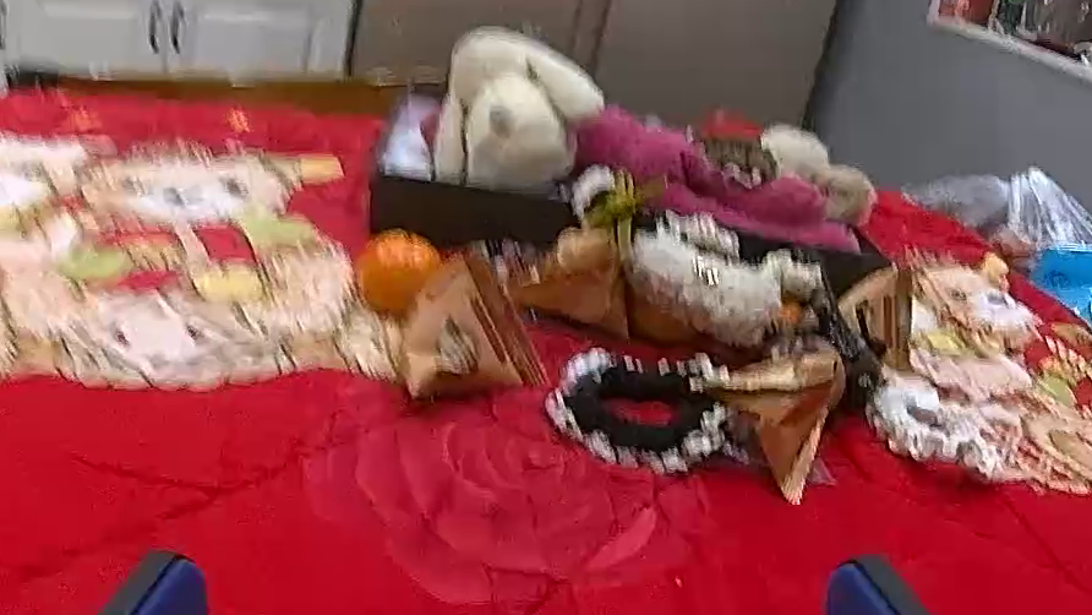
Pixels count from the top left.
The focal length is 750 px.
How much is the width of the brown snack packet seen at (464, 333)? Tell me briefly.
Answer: Something like 4.6 centimetres.
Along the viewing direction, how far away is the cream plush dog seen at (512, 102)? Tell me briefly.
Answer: 39.8 centimetres.
